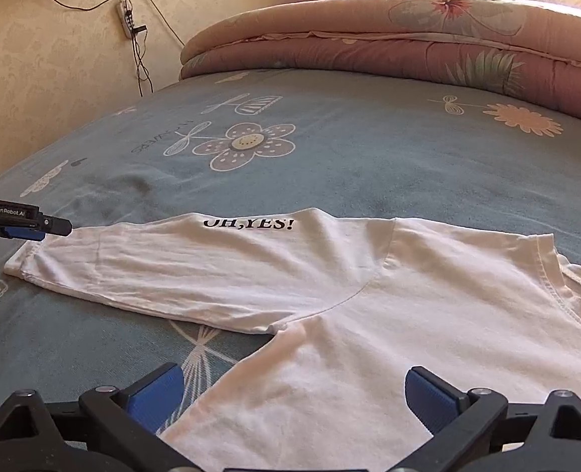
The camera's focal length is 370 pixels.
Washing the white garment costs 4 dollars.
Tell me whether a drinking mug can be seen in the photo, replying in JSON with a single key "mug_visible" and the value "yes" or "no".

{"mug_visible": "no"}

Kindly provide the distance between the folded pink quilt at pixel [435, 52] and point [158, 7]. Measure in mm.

~1500 millimeters

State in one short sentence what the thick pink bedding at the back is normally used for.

It is normally used to keep someone warm in bed.

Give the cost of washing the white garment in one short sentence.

Washing the white garment costs 4 dollars.

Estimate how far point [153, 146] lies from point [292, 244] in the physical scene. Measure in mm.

~427 millimeters

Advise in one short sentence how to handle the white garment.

Grip the fabric gently by its edges and lift it slowly so that it doesn't bunch up or snag.

